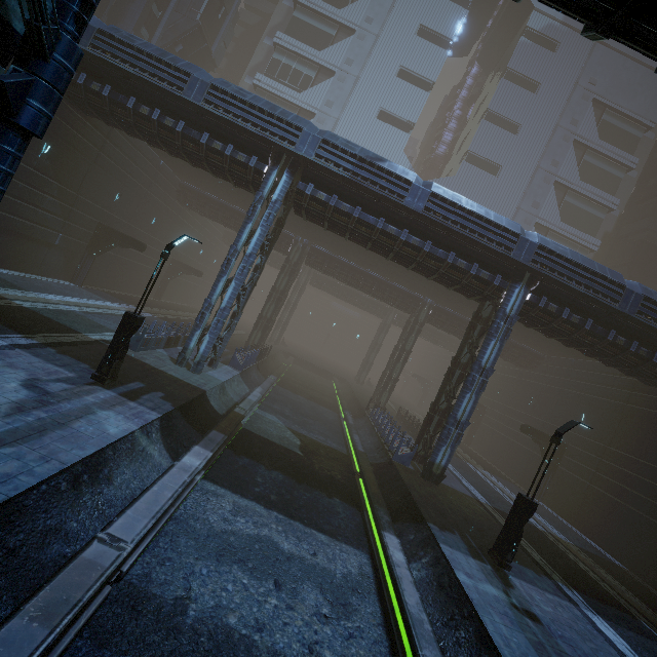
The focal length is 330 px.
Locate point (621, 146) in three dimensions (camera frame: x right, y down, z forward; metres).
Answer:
(38.92, -24.20, 43.62)

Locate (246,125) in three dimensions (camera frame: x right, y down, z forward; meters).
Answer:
(-4.00, -9.93, 16.09)

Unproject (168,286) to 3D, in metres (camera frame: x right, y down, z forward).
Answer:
(-18.91, -4.92, 38.91)

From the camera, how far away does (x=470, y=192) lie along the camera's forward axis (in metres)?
42.4

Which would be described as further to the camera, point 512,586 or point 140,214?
point 140,214

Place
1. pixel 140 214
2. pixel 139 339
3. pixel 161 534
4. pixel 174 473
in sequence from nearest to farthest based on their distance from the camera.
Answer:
pixel 161 534
pixel 174 473
pixel 139 339
pixel 140 214

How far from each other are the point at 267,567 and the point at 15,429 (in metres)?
6.42

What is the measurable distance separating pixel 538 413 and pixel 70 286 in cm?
3923

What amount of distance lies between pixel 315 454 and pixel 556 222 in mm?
44858

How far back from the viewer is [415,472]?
57.3ft

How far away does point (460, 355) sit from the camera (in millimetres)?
19500

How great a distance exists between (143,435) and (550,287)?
19.0 meters

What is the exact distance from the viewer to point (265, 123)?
52.8 feet

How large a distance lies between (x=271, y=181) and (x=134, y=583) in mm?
16105

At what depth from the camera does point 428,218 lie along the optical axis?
16297 millimetres

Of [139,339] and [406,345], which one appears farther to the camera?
[406,345]

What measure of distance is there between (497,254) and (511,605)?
14.1 metres

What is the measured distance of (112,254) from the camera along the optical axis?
88.6 feet

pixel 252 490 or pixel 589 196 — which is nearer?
pixel 252 490

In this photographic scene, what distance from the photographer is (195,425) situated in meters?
12.9

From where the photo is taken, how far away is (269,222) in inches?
655

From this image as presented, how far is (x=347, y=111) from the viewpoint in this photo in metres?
42.1

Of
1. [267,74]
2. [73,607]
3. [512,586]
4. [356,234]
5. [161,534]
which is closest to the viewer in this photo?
[73,607]
